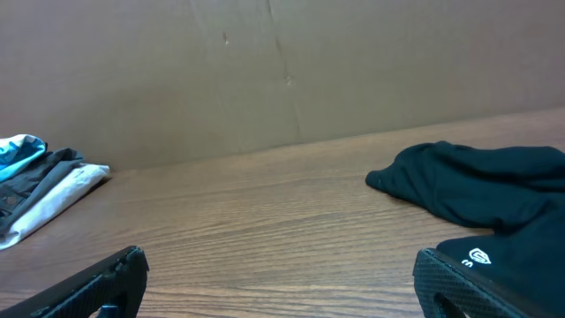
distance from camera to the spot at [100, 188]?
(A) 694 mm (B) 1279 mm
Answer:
(A)
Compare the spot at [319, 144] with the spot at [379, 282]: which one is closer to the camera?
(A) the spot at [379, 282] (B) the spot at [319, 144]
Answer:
(A)
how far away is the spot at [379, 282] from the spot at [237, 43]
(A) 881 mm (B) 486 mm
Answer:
(B)
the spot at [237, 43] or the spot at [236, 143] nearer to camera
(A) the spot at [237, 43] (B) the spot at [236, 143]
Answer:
(A)
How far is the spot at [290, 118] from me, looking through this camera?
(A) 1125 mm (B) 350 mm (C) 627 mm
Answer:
(C)
